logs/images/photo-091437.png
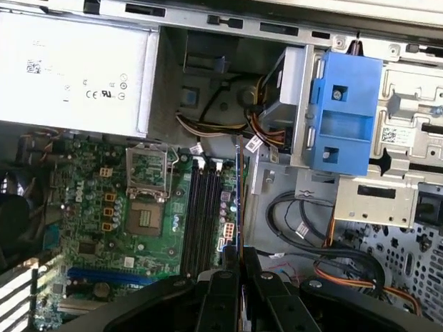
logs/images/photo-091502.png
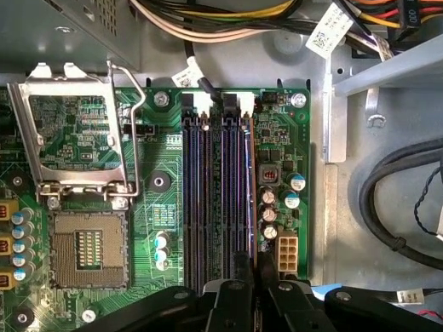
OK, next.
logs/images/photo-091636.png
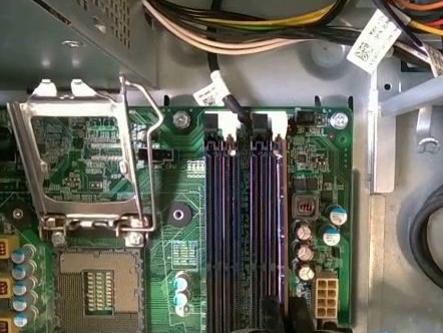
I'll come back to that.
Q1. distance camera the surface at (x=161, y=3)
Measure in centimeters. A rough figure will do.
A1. About 17 cm.

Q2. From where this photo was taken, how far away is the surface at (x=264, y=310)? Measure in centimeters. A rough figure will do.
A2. About 15 cm.

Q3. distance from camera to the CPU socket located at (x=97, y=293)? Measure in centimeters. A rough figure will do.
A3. About 19 cm.

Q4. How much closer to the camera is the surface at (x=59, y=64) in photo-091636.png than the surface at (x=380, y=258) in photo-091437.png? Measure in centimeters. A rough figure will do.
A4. 16 cm.

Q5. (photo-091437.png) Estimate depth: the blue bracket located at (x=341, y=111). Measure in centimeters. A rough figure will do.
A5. About 19 cm.

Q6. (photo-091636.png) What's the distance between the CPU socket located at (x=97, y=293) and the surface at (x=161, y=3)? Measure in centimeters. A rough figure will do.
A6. About 13 cm.

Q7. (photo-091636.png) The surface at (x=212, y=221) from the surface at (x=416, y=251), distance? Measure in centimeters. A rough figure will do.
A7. About 10 cm.

